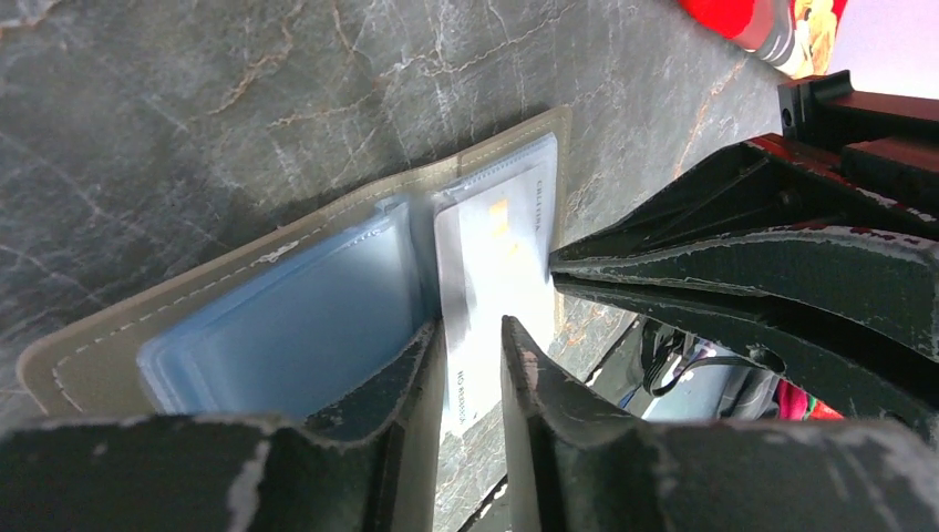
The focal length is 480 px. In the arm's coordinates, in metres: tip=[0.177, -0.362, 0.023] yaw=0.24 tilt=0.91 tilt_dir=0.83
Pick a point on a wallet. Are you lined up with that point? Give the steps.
Wallet: at (285, 310)
Where the gripper would land if lowered vertically: (456, 320)
Gap right in the picture ≈ -0.052 m
Gap up in the picture ≈ 0.024 m
Picture right, in the arm's axes = (cos(yaw), sin(yaw)) = (cos(0.24), sin(0.24)) = (0.971, 0.238)
Picture up, in the arm's axes = (-sin(yaw), cos(yaw)) = (-0.238, 0.971)
Move = gap right * picture right + gap up * picture up = -0.052 * (0.971, 0.238) + 0.024 * (-0.238, 0.971) = (-0.056, 0.011) m
New position = tip + move = (0.177, -0.362) + (-0.056, 0.011) = (0.121, -0.351) m
Length of the move = sqrt((-0.056)^2 + 0.011^2) = 0.057 m
Lined up (within 0.02 m)? 0.057 >= 0.02, so no
